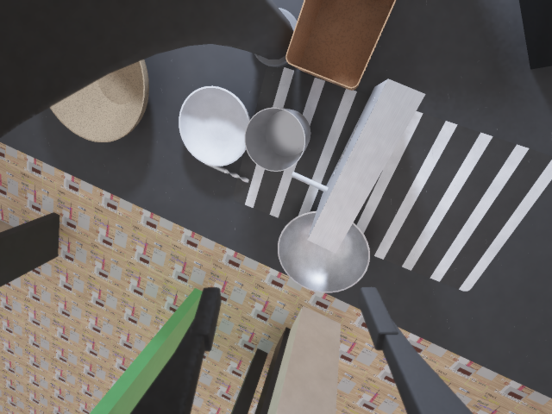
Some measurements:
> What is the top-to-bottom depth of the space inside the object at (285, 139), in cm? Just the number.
10.1
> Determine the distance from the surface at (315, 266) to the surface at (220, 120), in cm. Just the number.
37.3
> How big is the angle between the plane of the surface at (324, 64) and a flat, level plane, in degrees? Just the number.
0
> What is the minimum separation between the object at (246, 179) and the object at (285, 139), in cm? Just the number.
8.1
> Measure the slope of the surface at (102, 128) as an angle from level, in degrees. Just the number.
49
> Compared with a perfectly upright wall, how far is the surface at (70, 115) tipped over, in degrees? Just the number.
30
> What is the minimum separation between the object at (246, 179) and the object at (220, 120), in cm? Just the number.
2.1
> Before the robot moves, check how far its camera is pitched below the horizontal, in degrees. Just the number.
65
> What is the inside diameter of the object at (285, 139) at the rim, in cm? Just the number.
10.0
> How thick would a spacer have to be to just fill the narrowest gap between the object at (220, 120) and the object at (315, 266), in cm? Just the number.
16.0
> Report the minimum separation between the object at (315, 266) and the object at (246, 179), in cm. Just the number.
12.6
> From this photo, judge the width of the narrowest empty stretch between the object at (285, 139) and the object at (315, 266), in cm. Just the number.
10.2
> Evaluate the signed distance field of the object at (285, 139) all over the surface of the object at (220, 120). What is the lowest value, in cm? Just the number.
1.4
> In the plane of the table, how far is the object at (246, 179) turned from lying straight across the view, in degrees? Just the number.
20
